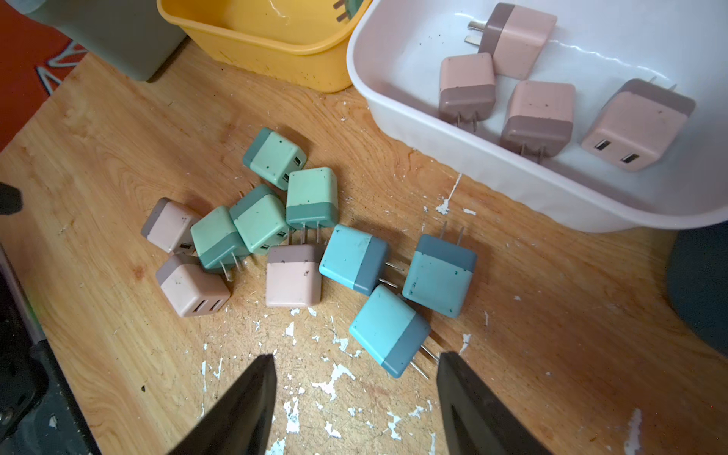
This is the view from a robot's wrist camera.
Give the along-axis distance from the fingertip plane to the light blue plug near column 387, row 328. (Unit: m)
0.066 meters
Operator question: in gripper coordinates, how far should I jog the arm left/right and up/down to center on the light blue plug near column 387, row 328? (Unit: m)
Right: 0.021 meters; down: 0.054 meters
